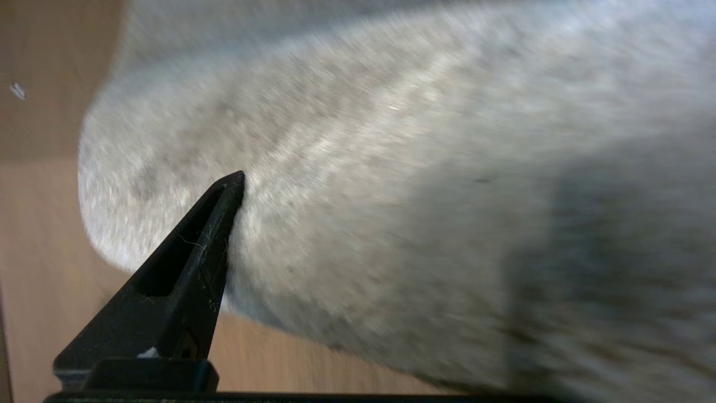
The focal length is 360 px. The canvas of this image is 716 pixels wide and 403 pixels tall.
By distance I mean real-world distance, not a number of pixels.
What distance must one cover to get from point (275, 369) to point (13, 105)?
42.1 centimetres

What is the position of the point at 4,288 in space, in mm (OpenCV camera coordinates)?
(-435, 105, 437)

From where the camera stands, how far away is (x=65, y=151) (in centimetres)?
33.6

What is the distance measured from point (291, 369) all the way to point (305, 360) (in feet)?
0.046

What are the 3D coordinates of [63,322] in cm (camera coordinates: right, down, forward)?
(-30.4, 12.3, 36.5)

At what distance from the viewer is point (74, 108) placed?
0.322 meters

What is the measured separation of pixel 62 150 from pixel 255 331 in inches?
10.93

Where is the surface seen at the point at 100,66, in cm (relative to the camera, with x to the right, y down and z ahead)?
(-21.9, -11.5, 30.0)

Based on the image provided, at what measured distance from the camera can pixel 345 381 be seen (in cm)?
19.0

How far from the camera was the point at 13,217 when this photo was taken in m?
0.410

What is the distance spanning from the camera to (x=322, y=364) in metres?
0.198

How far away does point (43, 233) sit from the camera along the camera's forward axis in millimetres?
374

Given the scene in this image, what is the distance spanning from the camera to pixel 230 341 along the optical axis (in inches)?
9.32

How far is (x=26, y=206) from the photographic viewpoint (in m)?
0.390

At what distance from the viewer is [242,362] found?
9.16 inches
